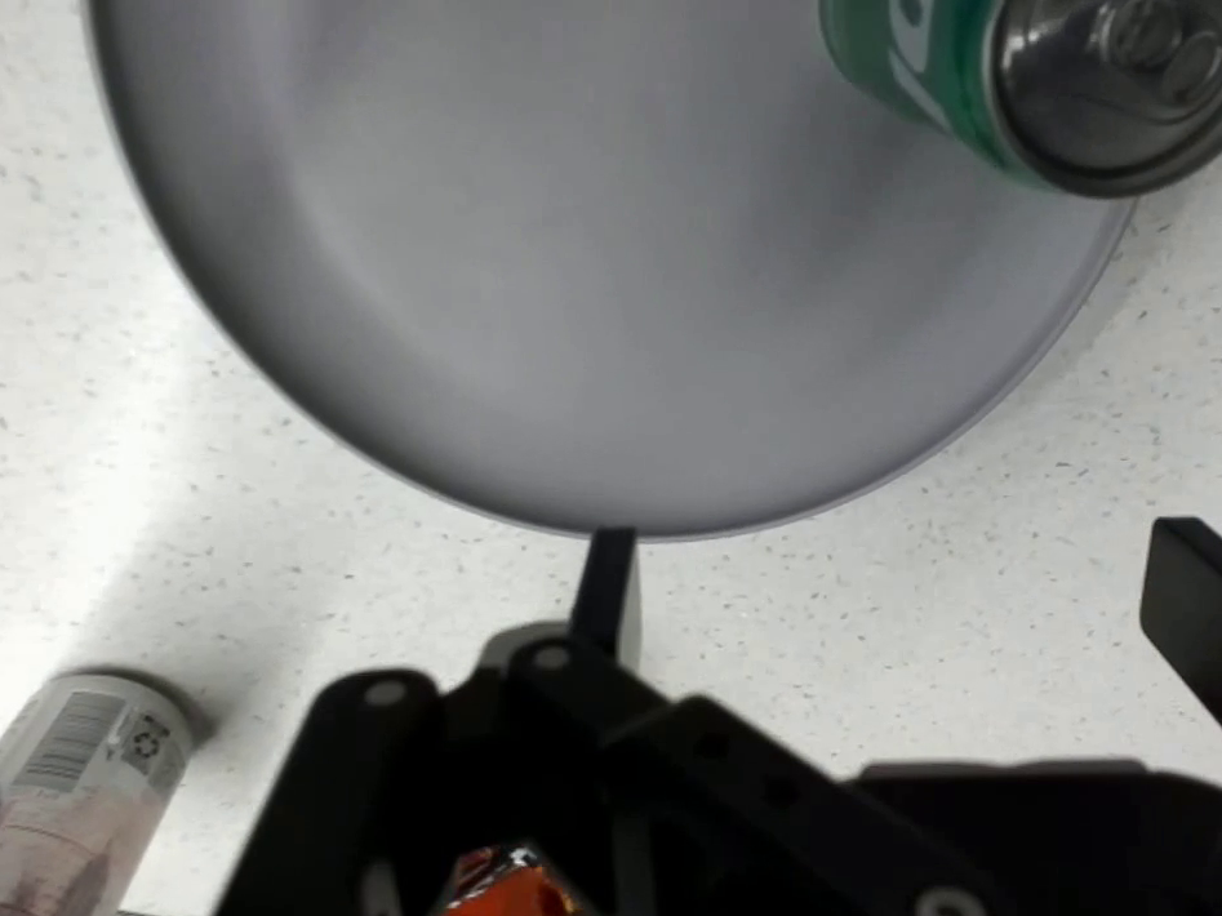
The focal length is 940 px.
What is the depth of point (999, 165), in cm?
16.9
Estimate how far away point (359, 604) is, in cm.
32.8
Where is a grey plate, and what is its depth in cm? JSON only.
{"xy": [640, 288], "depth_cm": 27.4}
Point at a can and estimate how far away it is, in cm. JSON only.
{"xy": [1100, 92], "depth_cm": 15.4}
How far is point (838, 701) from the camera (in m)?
0.38
